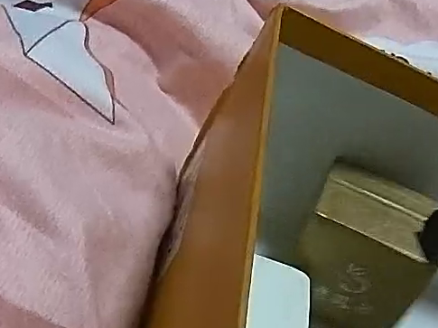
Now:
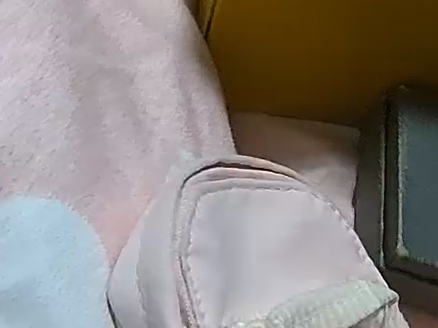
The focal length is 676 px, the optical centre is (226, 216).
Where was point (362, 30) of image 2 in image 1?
out of view
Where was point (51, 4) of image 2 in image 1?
out of view
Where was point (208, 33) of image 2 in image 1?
out of view
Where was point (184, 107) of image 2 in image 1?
out of view
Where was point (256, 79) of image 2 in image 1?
out of view
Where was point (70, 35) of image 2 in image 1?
out of view
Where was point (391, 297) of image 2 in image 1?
out of view
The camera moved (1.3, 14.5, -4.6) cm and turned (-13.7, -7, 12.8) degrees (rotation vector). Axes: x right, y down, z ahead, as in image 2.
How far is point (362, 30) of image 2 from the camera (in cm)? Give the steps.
In image 1: out of view, so can't triangulate
Estimated depth ≈ 22.9 cm
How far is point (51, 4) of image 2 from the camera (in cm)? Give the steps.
In image 1: out of view, so can't triangulate
Estimated depth ≈ 18.5 cm
